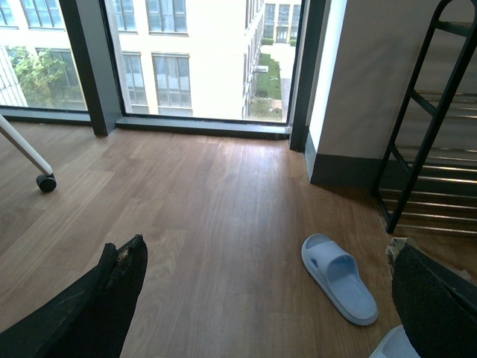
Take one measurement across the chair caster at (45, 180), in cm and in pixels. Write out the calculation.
True size: about 6.7 cm
Edge pixels: (42, 173), (51, 191)
Size in pixels = sqrt((51 - 42)^2 + (191 - 173)^2) = 20 px
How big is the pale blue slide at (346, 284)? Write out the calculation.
True size: about 24.5 cm
Edge pixels: (309, 237), (374, 320)
Size in pixels = sqrt((374 - 309)^2 + (320 - 237)^2) = 105 px
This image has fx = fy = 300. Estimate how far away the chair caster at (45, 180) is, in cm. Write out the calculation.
Depth = focal length * true size / size in pixels = 300 * 6.7 / 20 = 100.5 cm
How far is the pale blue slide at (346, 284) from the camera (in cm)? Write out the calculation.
Depth = focal length * true size / size in pixels = 300 * 24.5 / 105 = 70.0 cm
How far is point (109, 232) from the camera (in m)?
0.863
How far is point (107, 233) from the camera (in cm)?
85.7
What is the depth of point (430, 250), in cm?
82.2
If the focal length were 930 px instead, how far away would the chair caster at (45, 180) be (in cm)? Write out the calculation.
Depth = focal length * true size / size in pixels = 930 * 6.7 / 20 = 311.6 cm
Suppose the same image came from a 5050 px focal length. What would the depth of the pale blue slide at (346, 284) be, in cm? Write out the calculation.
Depth = focal length * true size / size in pixels = 5050 * 24.5 / 105 = 1178.3 cm
